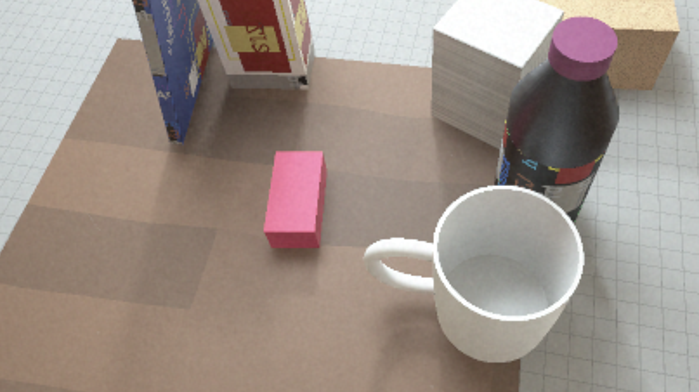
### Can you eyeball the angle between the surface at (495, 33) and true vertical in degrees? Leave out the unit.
90

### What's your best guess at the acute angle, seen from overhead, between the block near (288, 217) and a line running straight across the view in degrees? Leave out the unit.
86

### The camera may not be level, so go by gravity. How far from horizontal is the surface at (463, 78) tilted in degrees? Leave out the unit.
90

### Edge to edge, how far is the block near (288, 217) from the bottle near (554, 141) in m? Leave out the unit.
0.118

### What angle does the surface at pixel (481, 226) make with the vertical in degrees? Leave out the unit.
2

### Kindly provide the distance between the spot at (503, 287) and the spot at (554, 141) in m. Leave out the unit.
0.120

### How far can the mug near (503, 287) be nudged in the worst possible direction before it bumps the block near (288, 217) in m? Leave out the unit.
0.049

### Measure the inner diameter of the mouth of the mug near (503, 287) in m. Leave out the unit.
0.074

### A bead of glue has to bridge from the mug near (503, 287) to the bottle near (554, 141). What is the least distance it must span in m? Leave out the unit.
0.009

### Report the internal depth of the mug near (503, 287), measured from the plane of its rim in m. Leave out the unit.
0.079

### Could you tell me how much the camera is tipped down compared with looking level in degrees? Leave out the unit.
59

